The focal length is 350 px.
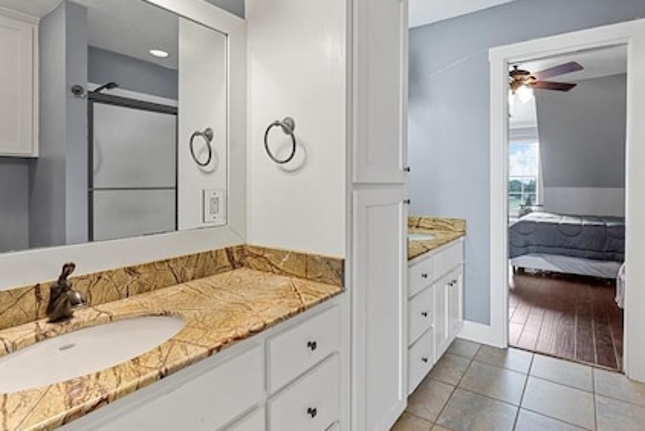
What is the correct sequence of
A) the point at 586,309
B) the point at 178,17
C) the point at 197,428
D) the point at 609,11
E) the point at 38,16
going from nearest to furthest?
the point at 197,428 < the point at 38,16 < the point at 178,17 < the point at 609,11 < the point at 586,309

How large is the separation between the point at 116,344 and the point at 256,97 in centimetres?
99

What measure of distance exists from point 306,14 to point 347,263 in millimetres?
969

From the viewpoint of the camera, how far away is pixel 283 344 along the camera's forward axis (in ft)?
3.62

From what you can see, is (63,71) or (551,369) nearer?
(63,71)

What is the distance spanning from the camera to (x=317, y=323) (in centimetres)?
121

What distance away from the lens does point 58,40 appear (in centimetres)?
117

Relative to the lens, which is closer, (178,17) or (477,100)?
(178,17)

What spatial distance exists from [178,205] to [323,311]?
0.70m

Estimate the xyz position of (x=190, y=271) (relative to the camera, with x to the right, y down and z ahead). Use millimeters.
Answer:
(-477, 200, 1463)

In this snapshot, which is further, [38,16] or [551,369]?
[551,369]

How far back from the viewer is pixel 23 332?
41.7 inches

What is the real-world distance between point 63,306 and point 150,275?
28 centimetres

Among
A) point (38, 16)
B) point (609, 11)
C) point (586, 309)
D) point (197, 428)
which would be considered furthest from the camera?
point (586, 309)

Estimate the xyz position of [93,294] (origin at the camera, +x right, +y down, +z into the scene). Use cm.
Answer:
(-68, 23, 125)

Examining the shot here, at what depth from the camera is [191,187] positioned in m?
1.48

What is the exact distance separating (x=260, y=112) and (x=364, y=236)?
0.68 metres

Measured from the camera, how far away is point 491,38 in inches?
89.7

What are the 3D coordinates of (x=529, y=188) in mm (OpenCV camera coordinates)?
(3794, -492, 5792)

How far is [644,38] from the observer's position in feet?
5.53

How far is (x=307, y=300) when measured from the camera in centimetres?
118

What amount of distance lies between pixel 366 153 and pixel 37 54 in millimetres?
1041

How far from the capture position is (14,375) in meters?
0.99
